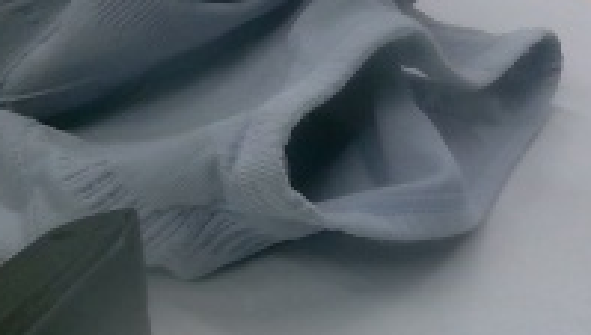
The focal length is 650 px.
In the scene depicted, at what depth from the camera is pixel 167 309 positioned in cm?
20.2

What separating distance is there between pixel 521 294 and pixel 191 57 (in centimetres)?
14.5

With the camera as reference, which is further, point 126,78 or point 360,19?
point 126,78

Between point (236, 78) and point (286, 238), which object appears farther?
point (236, 78)

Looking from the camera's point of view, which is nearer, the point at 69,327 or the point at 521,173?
the point at 69,327

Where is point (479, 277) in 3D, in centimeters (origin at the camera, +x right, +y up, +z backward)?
(6.0, -3.6, -20.5)

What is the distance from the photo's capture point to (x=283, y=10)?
240 mm

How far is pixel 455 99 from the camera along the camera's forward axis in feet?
0.88

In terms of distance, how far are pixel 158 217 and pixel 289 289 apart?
0.149 ft

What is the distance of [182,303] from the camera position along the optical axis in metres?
0.20

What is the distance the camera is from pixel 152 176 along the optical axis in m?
0.20

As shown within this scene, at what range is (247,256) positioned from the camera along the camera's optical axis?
22.0cm

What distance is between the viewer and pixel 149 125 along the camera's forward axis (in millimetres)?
244

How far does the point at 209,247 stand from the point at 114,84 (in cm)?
8.6

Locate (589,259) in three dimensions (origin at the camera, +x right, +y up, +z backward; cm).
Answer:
(10.1, -3.2, -20.8)

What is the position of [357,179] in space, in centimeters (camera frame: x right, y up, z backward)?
(2.3, -0.4, -23.1)

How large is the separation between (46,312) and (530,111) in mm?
258

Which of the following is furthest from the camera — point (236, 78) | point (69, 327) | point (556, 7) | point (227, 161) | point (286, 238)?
point (556, 7)

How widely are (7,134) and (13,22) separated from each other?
46 millimetres

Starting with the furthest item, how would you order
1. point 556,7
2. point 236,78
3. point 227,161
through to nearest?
1. point 556,7
2. point 236,78
3. point 227,161

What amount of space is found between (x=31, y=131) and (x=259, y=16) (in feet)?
0.29

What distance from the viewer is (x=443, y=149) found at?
0.713 feet

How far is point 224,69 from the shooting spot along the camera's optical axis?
0.24 m
